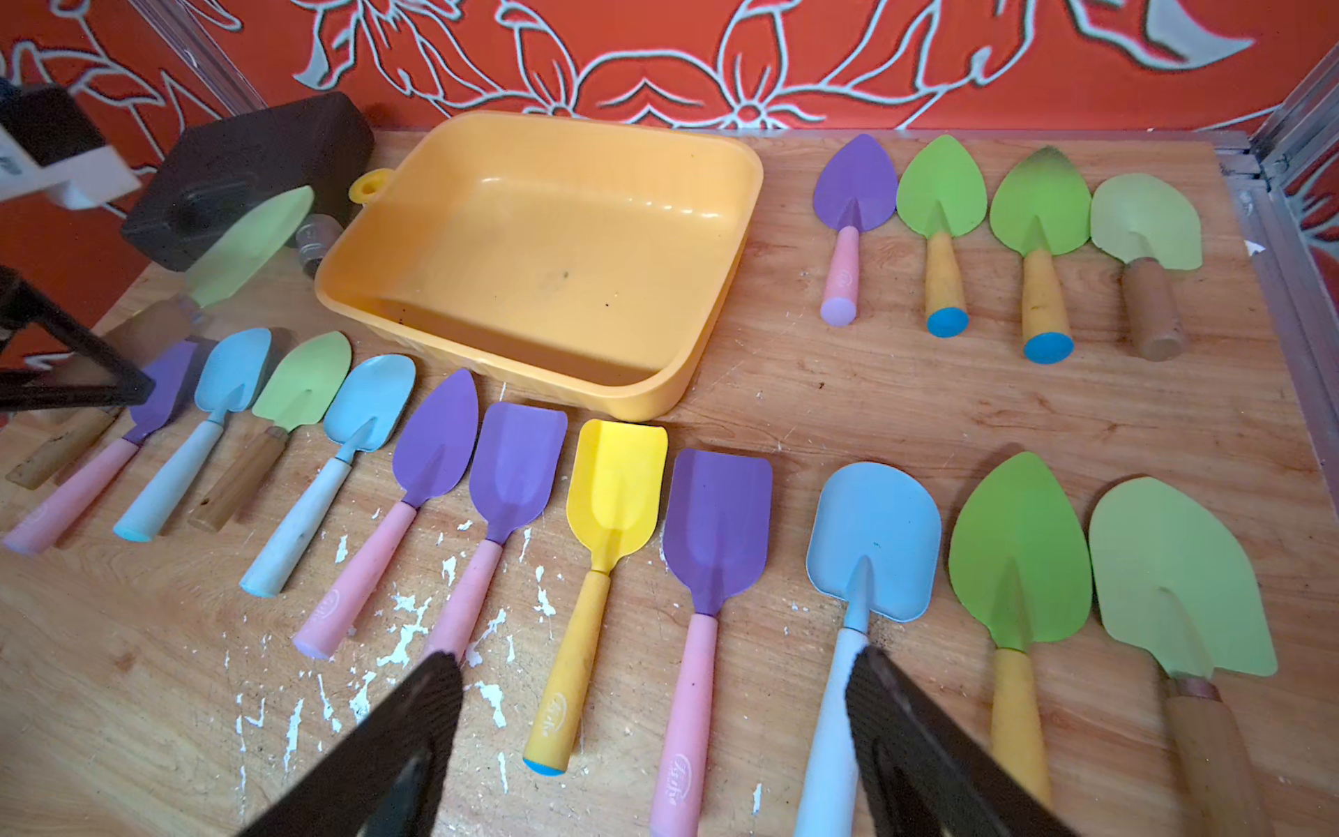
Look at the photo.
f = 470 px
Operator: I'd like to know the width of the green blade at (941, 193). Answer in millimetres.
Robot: 81 millimetres.
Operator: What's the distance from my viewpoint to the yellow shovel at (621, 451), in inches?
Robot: 13.7 inches.
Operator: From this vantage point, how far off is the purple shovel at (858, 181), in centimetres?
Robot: 43.7 centimetres.
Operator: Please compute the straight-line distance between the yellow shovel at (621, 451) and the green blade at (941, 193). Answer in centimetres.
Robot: 35.6 centimetres.
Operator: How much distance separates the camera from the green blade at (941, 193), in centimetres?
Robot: 41.7 centimetres.
